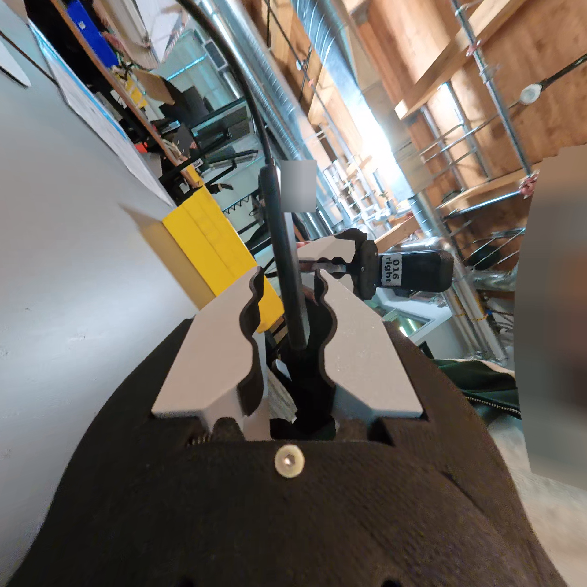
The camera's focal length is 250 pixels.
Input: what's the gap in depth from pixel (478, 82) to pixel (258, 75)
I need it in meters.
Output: 2.38 metres
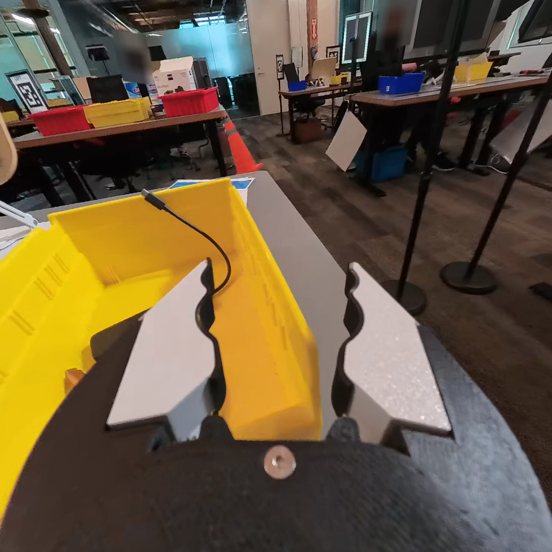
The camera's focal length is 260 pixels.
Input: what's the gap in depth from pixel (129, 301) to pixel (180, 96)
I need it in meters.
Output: 1.15 metres
